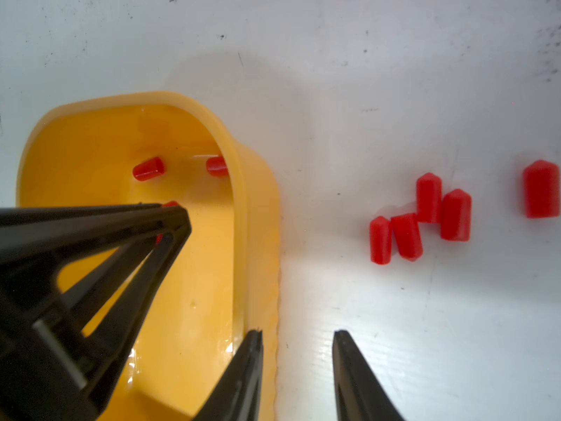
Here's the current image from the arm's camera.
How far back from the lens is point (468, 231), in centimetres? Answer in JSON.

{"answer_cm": 11.3}

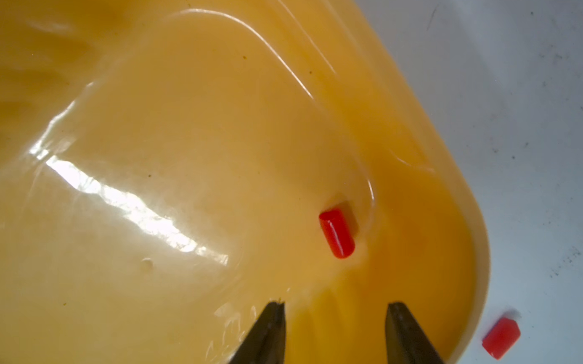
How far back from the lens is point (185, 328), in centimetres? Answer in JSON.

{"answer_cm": 16.0}

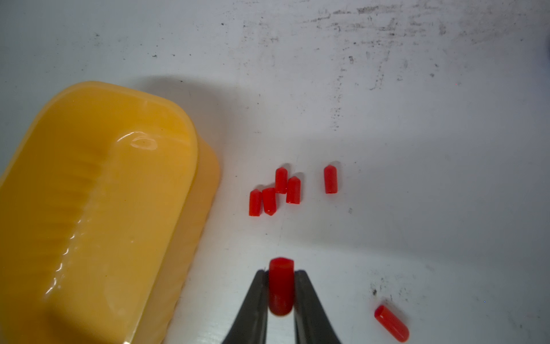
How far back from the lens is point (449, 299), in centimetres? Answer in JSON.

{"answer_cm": 15.4}

